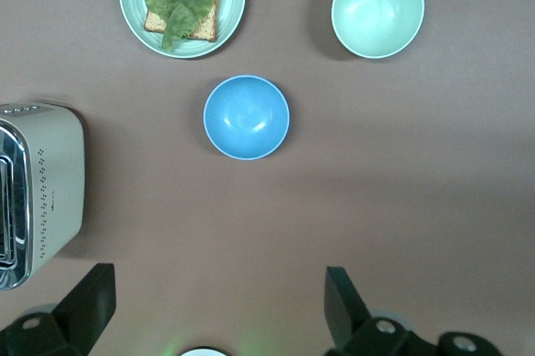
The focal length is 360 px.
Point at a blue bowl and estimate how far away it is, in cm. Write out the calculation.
Location: (245, 110)
Edges: (203, 117), (289, 117)
Apparent span = 289 - 203 = 86 px
Actual span ≈ 13.7 cm
Distance from the camera = focal length · actual span / apparent span = 360 · 13.7 / 86 = 57.3 cm
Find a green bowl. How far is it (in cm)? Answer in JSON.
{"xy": [378, 4], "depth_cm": 55.6}
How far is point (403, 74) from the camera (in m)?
0.592
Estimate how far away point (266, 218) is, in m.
0.655
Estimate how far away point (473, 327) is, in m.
0.689
